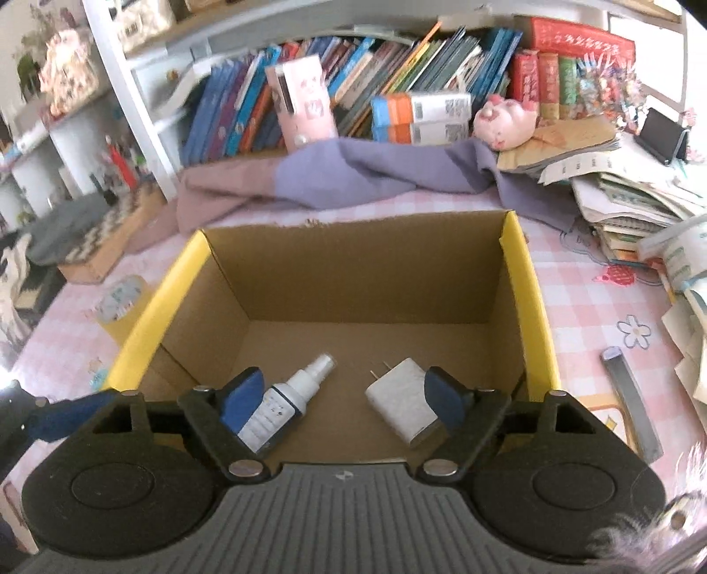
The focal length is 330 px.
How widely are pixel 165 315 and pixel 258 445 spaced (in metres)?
0.115

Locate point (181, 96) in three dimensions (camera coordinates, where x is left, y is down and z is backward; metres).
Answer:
(0.291, -0.358, -0.468)

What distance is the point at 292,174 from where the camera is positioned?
1.420 feet

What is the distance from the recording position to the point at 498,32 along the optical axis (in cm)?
35.3

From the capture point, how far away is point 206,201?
488 mm

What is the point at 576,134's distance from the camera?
32.7cm

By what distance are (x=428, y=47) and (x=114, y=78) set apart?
543mm

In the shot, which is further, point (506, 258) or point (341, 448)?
point (341, 448)

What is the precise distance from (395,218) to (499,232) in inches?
2.84

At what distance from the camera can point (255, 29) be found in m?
0.543

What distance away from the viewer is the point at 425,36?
1.298ft

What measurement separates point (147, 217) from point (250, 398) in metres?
0.598

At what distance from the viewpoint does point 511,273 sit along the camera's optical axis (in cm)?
18.1

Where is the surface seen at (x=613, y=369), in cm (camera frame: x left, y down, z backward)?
(-23.5, 6.6, -20.9)

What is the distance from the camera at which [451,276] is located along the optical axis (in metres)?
0.238

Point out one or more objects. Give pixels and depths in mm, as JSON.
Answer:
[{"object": "yellow-edged cardboard box", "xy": [525, 282], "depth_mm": 157}, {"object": "white charger", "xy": [404, 402], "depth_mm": 217}, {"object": "pink checked tabletop", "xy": [574, 309], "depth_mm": 264}]

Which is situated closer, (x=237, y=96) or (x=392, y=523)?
(x=392, y=523)
